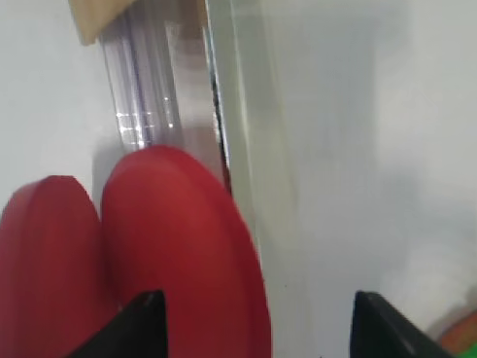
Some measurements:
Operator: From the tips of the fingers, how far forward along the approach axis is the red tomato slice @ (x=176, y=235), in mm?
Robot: 8
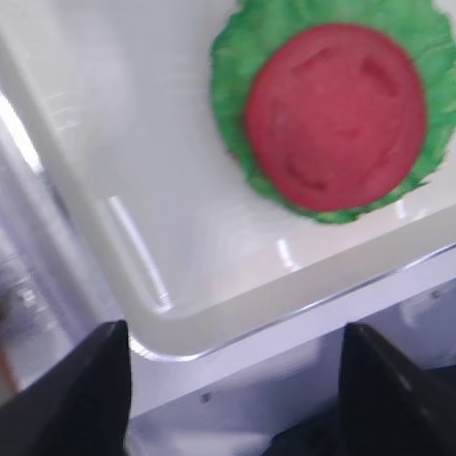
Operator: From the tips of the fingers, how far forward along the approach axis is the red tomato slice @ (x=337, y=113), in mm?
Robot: 115
